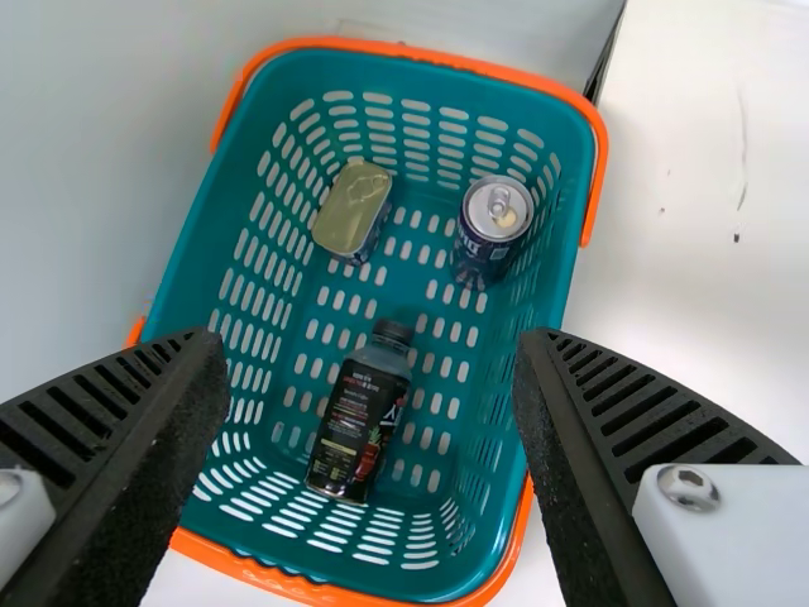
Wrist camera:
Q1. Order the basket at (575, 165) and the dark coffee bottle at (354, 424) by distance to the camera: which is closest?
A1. It looks like the basket is nearer.

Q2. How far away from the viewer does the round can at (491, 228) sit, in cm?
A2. Close to 37.3cm.

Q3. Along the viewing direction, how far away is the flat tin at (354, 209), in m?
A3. That's 0.494m.

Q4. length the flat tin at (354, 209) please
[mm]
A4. About 102mm, I think.

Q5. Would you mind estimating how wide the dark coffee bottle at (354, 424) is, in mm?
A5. Roughly 59mm.

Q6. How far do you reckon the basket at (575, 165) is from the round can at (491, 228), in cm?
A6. Approximately 7.4cm.

